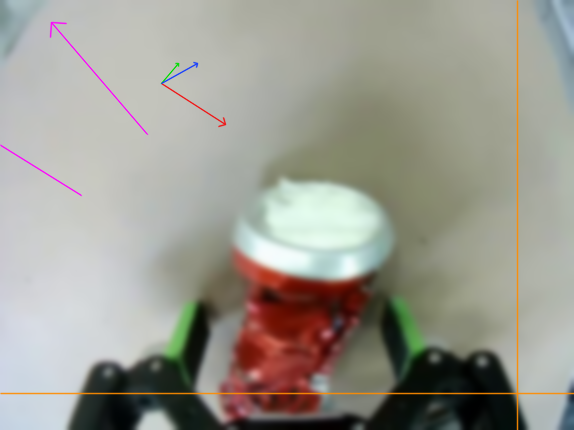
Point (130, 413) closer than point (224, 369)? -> Yep.
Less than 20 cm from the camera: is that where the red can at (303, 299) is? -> Yep.
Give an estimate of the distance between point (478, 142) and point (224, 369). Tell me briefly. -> Approximately 17.9 cm.
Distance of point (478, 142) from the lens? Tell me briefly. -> 11.6 cm.
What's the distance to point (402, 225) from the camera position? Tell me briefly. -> Its depth is about 13.4 cm.
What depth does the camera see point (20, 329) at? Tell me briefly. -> Close to 18.6 cm.
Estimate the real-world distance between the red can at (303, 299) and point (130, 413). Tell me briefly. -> My estimate is 7.1 cm.
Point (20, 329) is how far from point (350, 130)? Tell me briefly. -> About 27.4 cm, straight-line.
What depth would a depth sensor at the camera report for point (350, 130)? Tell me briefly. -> It's 11.9 cm away.
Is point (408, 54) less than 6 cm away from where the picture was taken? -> Nope.
